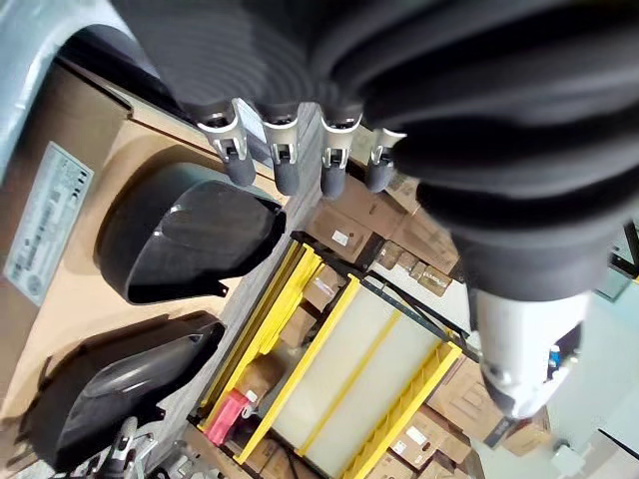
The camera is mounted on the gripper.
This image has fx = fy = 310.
Operator: How far away does the spot at x=152, y=135 sit from the point where this was shot?
1: 179mm 2: 262mm 3: 122mm
Robot: 2
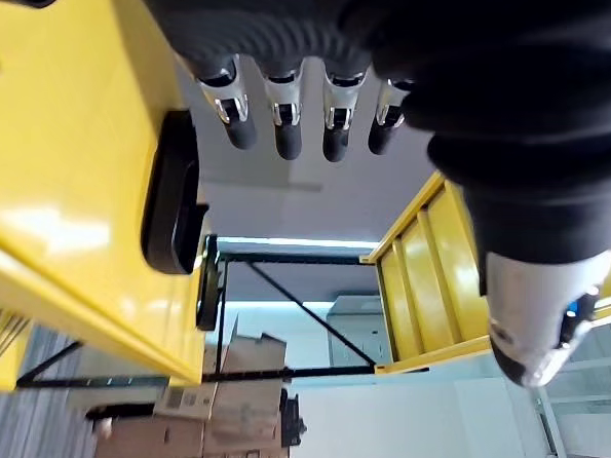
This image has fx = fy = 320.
Operator: How far away does the spot at x=38, y=203 sit from the point where this was shot?
1: 215mm 2: 150mm 3: 309mm
Robot: 1
